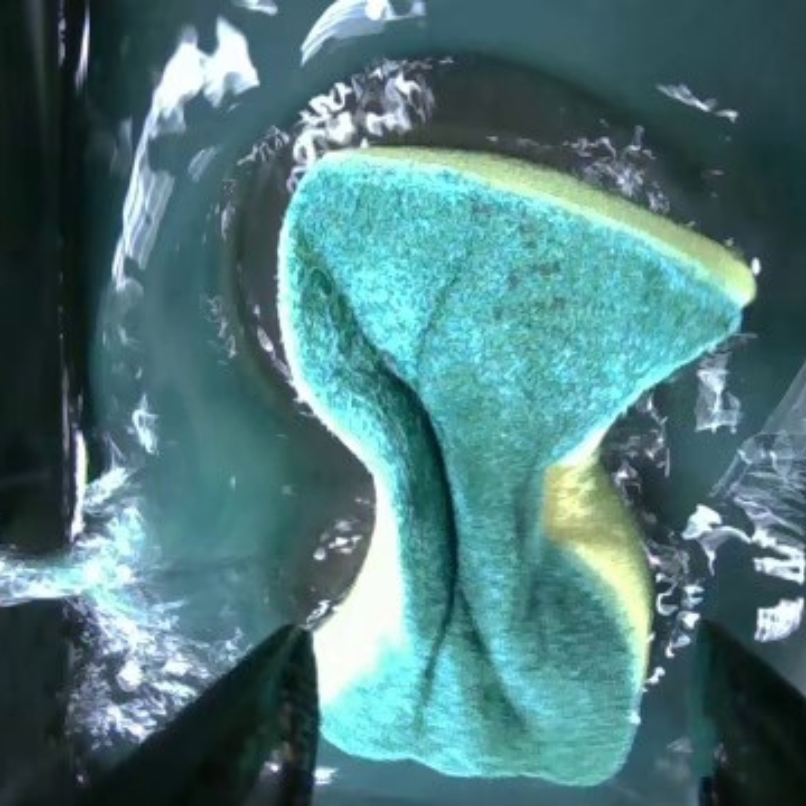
With depth held fixed, what translation aligns the gripper with the sponge near (500, 298)? (Unit: cm) Answer in a sentence.
=> Correction is 0.0 cm right and 4.2 cm up.
In gripper-forward terms, how far away is the sponge near (500, 298) from the tips? (Unit: cm) Tell me briefly.
=> The sponge near (500, 298): 2.2 cm.
